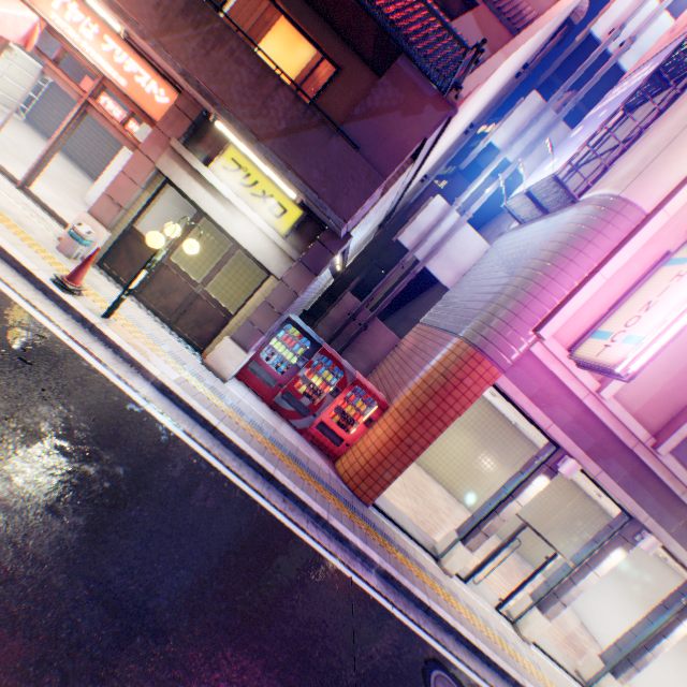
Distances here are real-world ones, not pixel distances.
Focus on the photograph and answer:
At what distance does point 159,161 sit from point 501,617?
542 inches

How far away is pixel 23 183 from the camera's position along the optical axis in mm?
7895

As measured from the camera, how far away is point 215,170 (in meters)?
7.29

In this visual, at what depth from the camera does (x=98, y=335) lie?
19.8ft

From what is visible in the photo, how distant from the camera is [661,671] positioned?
1259 cm

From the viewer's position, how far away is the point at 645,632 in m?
9.23

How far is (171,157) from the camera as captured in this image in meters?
7.22

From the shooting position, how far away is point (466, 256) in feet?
40.8

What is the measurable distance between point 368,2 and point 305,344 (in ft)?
22.1

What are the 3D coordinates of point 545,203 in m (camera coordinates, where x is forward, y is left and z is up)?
(9.62, -5.67, 3.92)

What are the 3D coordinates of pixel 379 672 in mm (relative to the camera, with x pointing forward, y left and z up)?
(4828, -505, -4624)

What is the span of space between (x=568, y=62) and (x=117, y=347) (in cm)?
1847

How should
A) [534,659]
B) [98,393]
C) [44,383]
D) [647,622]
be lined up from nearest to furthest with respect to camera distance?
1. [44,383]
2. [98,393]
3. [534,659]
4. [647,622]

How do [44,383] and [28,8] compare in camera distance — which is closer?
[44,383]

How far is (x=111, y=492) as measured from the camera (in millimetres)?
4000

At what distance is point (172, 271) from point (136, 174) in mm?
2073

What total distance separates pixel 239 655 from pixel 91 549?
74.5 inches

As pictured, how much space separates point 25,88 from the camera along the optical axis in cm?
1223

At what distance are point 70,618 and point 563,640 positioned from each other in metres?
14.8

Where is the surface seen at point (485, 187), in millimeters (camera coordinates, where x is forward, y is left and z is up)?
(14680, -6078, 6675)

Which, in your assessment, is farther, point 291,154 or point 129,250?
point 129,250

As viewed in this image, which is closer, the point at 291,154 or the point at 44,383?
the point at 44,383

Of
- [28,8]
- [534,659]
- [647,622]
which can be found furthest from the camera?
[647,622]
